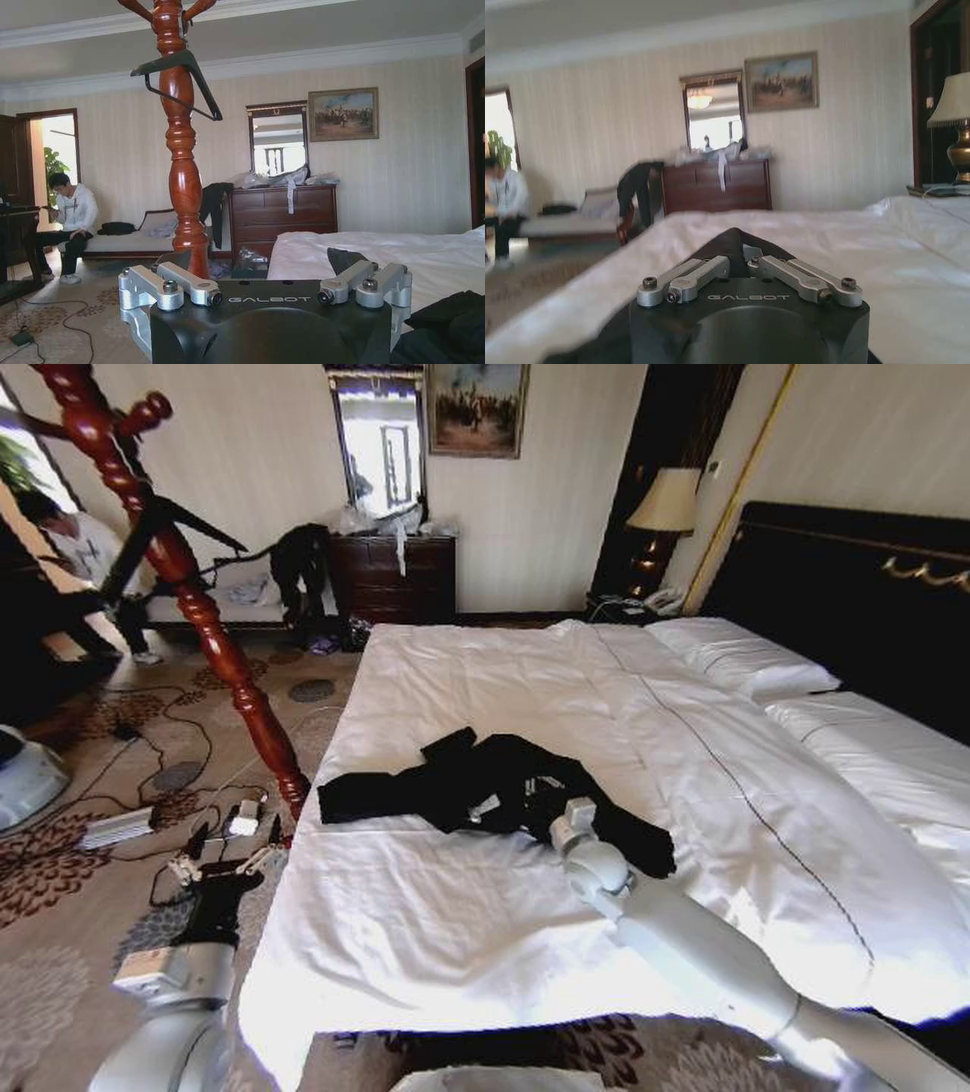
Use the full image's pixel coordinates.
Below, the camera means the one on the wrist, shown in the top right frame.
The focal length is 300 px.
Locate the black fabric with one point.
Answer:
(732,241)

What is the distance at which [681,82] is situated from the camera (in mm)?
3497

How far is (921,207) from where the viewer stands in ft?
3.806

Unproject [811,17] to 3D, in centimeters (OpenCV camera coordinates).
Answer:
(96.5, -184.0, 325.2)

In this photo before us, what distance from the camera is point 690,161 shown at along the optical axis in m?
3.183

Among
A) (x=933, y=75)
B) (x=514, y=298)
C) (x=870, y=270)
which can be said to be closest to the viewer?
(x=870, y=270)

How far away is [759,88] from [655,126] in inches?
52.20

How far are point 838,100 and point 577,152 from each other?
328.4 cm

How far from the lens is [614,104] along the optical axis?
12.203ft

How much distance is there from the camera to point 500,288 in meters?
2.486

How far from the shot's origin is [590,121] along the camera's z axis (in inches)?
149.47

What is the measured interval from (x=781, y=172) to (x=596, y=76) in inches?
102.12

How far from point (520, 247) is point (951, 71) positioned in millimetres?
5279

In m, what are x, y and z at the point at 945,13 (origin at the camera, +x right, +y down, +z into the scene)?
(1.964, -1.517, 2.615)

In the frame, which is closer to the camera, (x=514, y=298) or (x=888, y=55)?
(x=514, y=298)

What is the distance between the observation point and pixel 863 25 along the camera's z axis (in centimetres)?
317.9

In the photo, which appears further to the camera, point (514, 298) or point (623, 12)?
point (623, 12)

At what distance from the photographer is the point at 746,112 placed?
3449 millimetres
